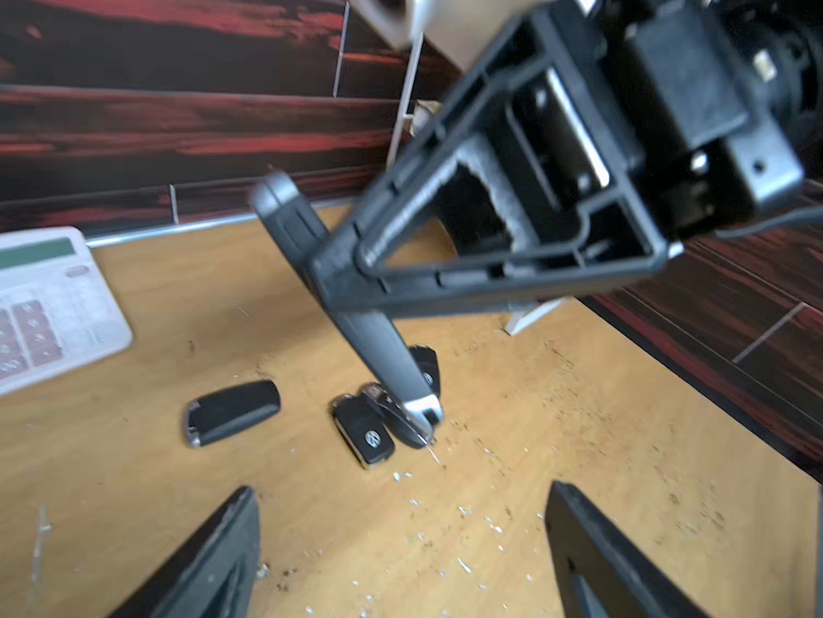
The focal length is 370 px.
Report the distance the black car key at pixel (357,420) lies ahead of the fingertips along the gripper's heading. A rough figure will do. -> 18cm
From the wrist camera, does the black car key at pixel (357,420) show up left or right of the gripper? -> Left
